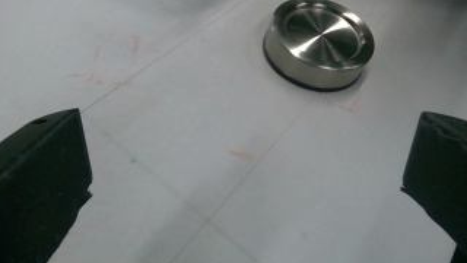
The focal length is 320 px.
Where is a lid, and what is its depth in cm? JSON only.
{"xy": [318, 43], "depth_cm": 21.2}
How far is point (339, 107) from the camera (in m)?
0.206
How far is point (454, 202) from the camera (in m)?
0.070
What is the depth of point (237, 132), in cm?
18.4
